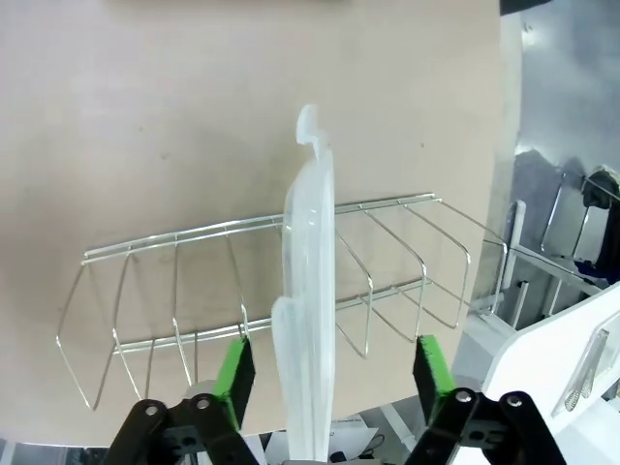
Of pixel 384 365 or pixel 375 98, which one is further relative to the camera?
pixel 384 365

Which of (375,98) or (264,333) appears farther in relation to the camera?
(264,333)

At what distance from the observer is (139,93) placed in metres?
0.209

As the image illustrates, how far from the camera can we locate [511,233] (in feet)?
5.388

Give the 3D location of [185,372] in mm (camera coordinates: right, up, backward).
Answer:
(-115, -121, -296)

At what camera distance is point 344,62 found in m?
0.245

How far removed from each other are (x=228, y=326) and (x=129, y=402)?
136mm

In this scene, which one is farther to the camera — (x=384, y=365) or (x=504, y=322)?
(x=504, y=322)

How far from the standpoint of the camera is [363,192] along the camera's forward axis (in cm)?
28.9

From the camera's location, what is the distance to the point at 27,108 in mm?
183

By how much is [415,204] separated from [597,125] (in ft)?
7.746

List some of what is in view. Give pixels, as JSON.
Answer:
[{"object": "clear plastic lid", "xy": [308, 292]}]

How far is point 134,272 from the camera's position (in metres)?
0.252

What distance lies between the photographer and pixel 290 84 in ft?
0.787

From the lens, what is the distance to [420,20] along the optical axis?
0.815 feet

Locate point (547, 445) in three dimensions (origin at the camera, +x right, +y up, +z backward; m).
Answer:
(0.071, -0.061, -0.075)

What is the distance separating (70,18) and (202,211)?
18.3 cm

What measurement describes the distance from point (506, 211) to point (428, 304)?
1.516 meters
